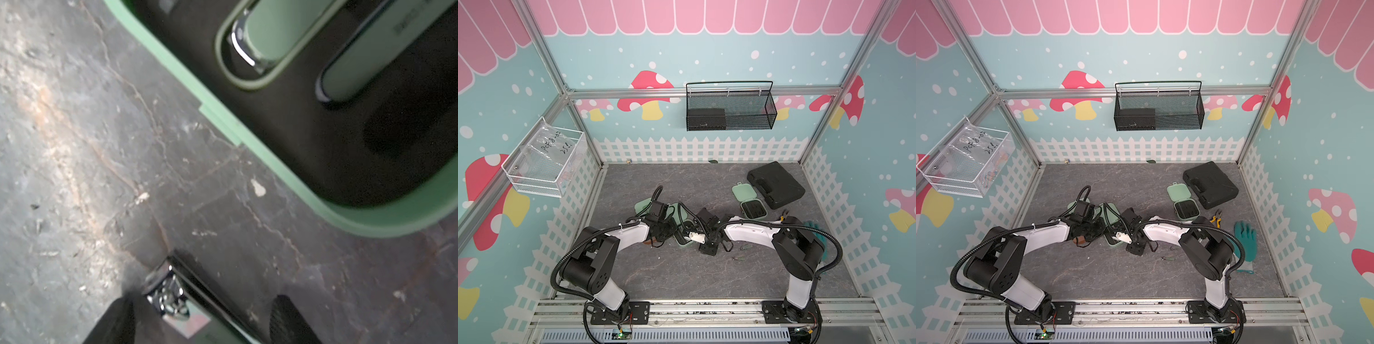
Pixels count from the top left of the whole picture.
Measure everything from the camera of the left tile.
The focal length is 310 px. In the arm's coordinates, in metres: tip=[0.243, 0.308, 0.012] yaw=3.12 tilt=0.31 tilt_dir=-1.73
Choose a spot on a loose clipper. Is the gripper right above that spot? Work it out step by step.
Loose clipper: at (199, 328)
Going straight down, the gripper lands at: (204, 323)
Offset right in the picture ≈ -0.001 m
Offset up in the picture ≈ -0.002 m
Picture right, in the arm's axes = (cos(yaw), sin(yaw)) = (cos(3.12), sin(3.12)) = (-1.000, 0.022)
Picture up, in the arm's axes = (-sin(yaw), cos(yaw)) = (-0.022, -1.000)
Move = offset right × picture right + offset up × picture up = -0.001 × (-1.000, 0.022) + (-0.002) × (-0.022, -1.000) = (0.001, 0.002) m
New position = tip + move = (0.243, 0.308) + (0.001, 0.002) = (0.244, 0.310) m
Distance to move = √(0.001² + 0.002²) = 0.002 m
Lined up (within 0.02 m)? 0.002 < 0.02, so yes
